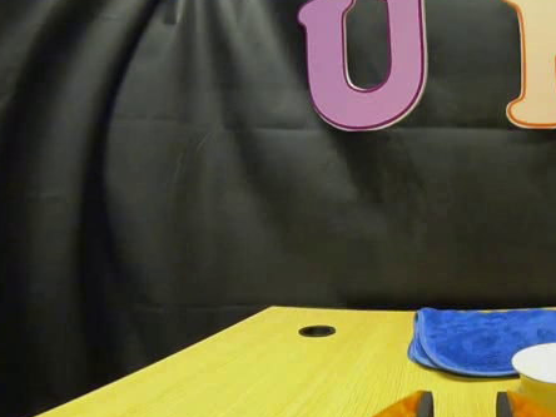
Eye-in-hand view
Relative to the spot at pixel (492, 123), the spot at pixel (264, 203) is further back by 17 cm.
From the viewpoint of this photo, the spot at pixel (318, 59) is 67 cm away.
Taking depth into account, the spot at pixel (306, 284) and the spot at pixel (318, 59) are 44 cm apart.
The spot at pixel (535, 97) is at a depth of 51 cm.
